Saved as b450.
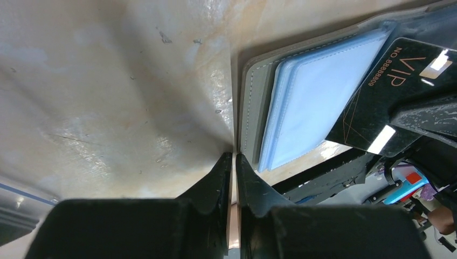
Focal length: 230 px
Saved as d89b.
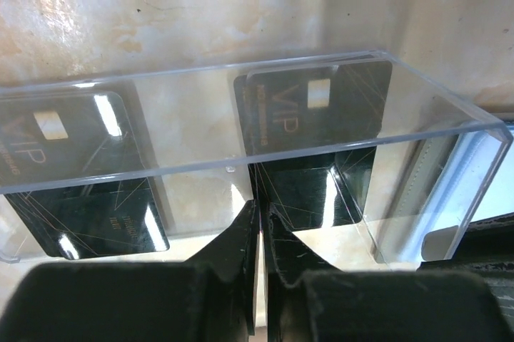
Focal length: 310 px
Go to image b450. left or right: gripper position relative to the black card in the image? left
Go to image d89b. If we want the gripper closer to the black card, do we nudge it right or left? left
